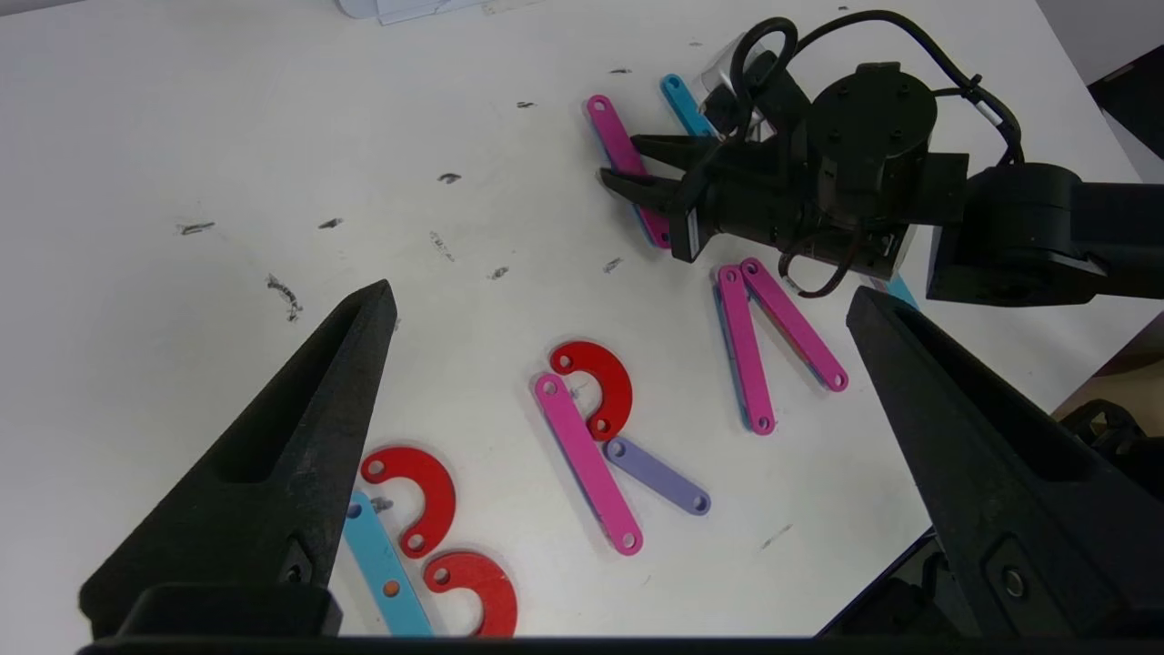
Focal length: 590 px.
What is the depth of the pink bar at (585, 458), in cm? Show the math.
Real span: about 13.1 cm
Edge pixels: (543, 375), (633, 553)
Span in pixels = sqrt((633 - 543)^2 + (553 - 375)^2) = 199 px
Distance = focal length * real span / span in pixels = 590 * 13.1 / 199 = 38.8 cm
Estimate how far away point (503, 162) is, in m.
0.429
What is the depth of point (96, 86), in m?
0.361
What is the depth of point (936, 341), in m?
0.106
